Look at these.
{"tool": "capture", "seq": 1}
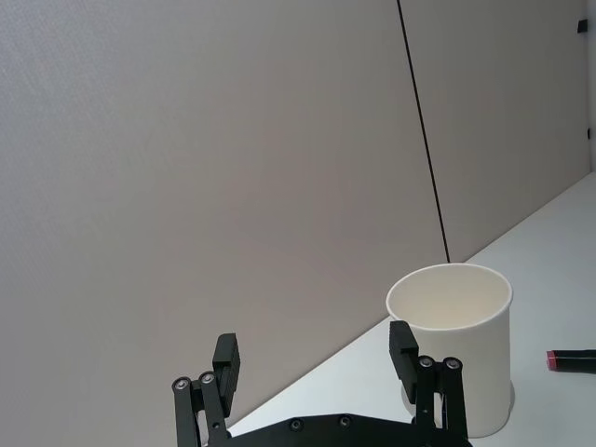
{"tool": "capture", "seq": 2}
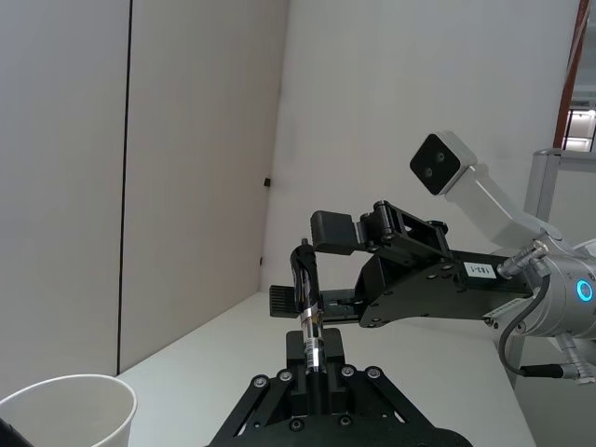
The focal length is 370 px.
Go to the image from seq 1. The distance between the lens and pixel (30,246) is 25.1cm.
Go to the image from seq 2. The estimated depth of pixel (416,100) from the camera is 73.3cm.
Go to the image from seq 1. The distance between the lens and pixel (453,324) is 30.5cm.
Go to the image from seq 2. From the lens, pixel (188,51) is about 50.5cm away.
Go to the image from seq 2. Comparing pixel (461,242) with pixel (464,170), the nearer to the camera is pixel (464,170).
